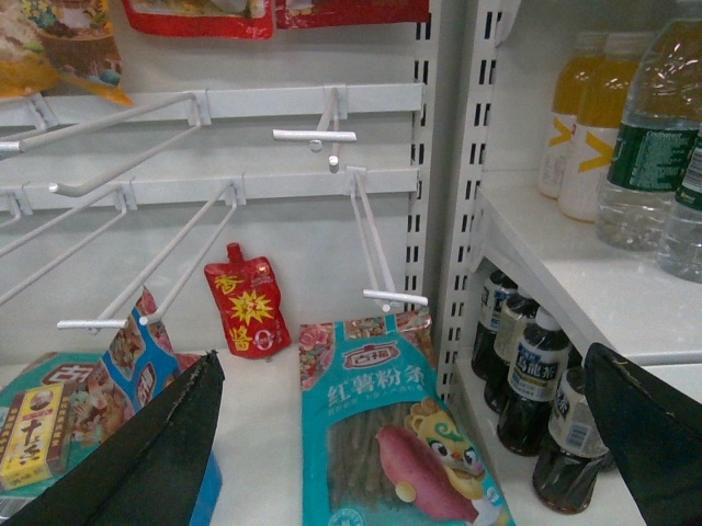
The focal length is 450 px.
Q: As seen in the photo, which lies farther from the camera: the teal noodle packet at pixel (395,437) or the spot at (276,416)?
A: Farther: the spot at (276,416)
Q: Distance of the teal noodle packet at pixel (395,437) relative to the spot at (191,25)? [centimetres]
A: Estimated: 46.8 centimetres.
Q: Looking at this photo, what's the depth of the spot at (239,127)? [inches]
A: Approximately 20.0 inches.
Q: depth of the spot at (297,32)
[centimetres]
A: Looks like 46.6 centimetres.
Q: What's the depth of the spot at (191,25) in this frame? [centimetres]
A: 42.8 centimetres.
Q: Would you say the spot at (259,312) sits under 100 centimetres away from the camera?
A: yes
